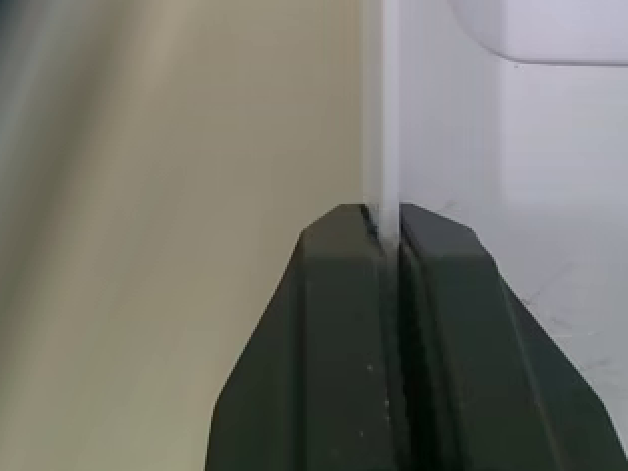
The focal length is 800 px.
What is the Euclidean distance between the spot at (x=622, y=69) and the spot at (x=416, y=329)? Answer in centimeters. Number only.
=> 6.4
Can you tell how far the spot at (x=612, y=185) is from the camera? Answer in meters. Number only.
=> 0.112
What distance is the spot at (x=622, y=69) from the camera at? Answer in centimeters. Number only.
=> 11.5
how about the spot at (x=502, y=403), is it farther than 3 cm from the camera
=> Yes
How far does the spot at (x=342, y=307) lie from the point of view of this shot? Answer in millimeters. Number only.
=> 72
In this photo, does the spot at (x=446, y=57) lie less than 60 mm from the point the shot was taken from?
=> No
